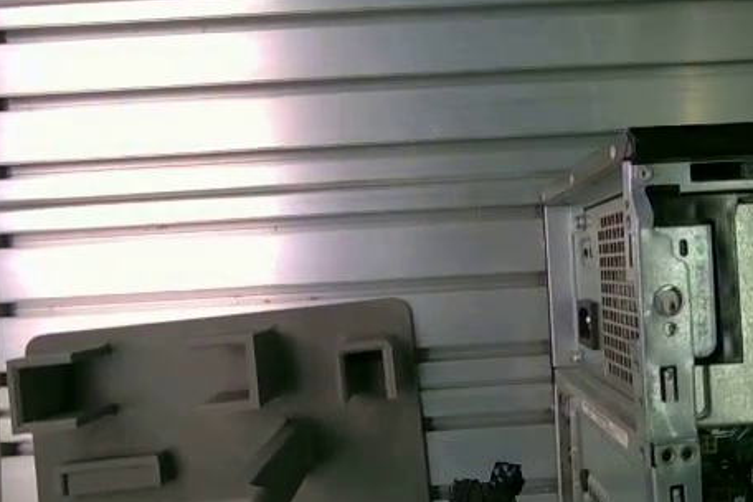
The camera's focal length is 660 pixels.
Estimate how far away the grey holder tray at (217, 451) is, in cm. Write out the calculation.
Physical size ≈ 21.8 cm
Opposite edges: (38, 484), (423, 441)
Size in the image = √((423 − 38)² + (484 − 441)²) = 387 px
Distance = focal length × physical size ÷ size in the image = 660 × 21.8 ÷ 387 = 37.2 cm
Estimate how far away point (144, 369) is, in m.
0.37
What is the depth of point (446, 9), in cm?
38.2
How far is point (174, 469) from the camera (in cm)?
36.3
